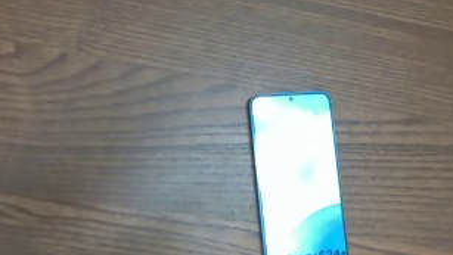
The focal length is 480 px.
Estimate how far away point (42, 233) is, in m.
0.377
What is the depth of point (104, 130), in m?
0.396
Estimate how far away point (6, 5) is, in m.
0.392
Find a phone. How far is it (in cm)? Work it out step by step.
Position in the image: (297, 164)
Opposite edges: (258, 187), (338, 179)
Apparent size = sqrt((338 - 258)^2 + (187 - 179)^2) = 80 px
Real size ≈ 7.3 cm
Distance = focal length * real size / apparent size = 480 * 7.3 / 80 = 43.8 cm
